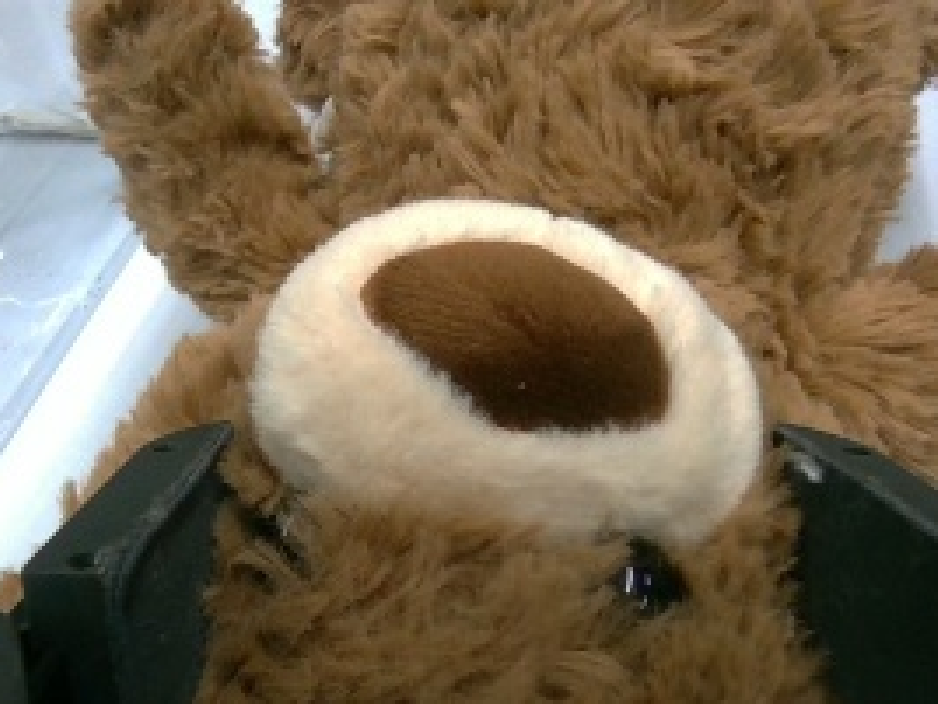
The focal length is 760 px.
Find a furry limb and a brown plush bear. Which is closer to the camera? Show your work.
Furry limb: pixel (187, 92), depth ≈ 15.7 cm
Brown plush bear: pixel (540, 285), depth ≈ 9.2 cm
Depths: 9.2 < 15.7
Closer to the camera: brown plush bear
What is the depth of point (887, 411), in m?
0.121
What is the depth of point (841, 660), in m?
0.082
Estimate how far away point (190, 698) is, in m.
0.080
